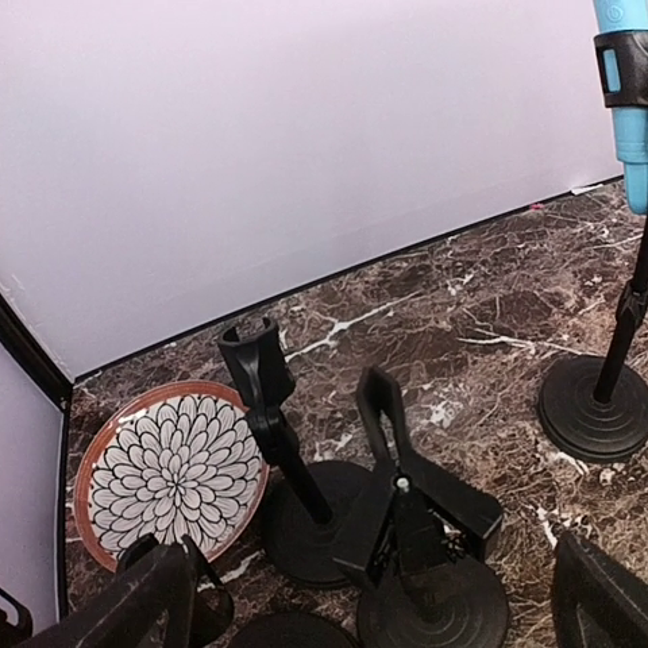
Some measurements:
Scanning sideways across the image, starting from which edge, right or left, would the microphone @ (x=629, y=134) turn up later?
=> Left
To slide the patterned plate @ (x=173, y=469) to the horizontal centre of the photo, which way should it move, left or right?
=> Right
Is the strip of image to the left of the stand @ (x=596, y=404) wider than the strip to its right?
=> Yes
